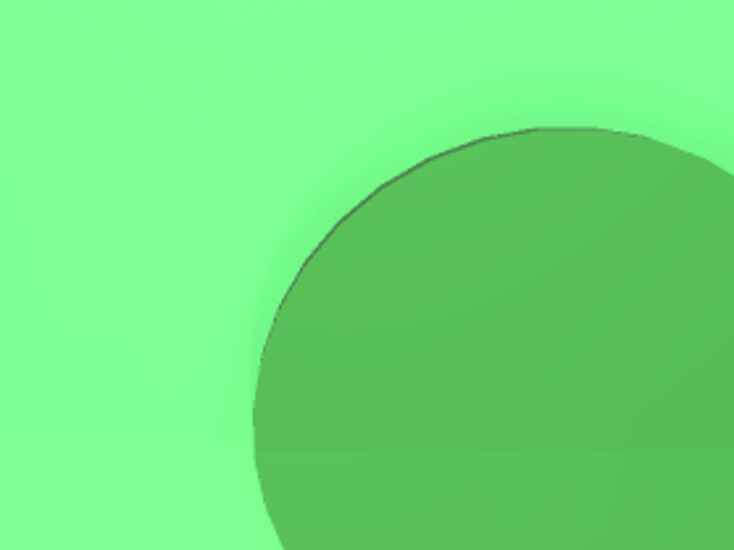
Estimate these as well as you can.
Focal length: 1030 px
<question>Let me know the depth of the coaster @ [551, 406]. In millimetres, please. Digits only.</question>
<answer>158</answer>
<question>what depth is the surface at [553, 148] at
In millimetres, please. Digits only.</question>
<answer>149</answer>
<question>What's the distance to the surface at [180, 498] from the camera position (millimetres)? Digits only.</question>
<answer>163</answer>
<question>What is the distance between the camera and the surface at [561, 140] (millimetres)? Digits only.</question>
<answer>148</answer>
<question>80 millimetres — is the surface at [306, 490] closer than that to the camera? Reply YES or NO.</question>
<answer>NO</answer>
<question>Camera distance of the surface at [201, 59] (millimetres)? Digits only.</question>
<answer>147</answer>
